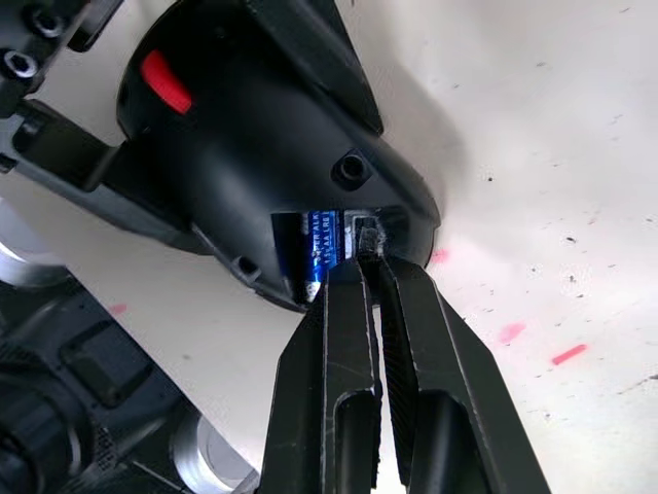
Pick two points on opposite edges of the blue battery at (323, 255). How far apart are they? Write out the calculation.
True size ≈ 1.1 cm
Endpoints: (305, 256), (340, 255)
Size in pixels = √((340 − 305)² + (256 − 255)²) = 35 px
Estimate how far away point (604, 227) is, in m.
0.12
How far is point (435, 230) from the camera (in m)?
0.12
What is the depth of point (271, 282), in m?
0.12
